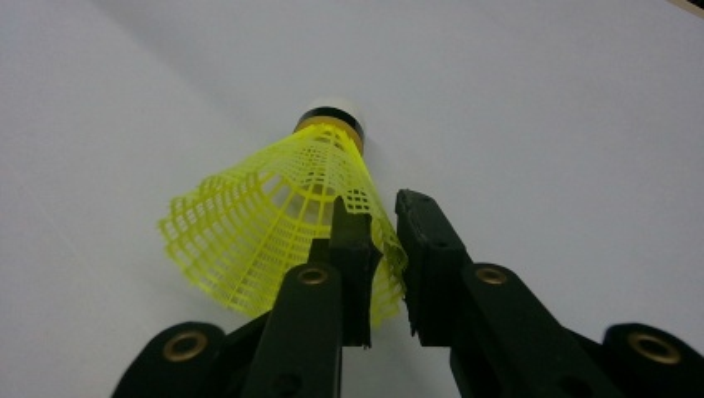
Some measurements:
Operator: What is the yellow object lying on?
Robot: A plain, pale surface
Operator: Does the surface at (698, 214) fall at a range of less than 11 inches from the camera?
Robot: yes
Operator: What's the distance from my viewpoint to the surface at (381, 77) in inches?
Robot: 7.1
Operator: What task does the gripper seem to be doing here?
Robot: It seems to be reaching to pick up a shuttlecock.
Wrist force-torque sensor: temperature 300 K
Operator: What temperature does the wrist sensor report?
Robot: The wrist sensor reports a temperature of 300 K.
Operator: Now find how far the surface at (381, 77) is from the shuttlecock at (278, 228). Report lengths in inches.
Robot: 4.1
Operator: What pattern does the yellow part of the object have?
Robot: An open, net-like grid
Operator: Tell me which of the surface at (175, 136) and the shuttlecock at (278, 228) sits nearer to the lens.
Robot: shuttlecock at (278, 228)
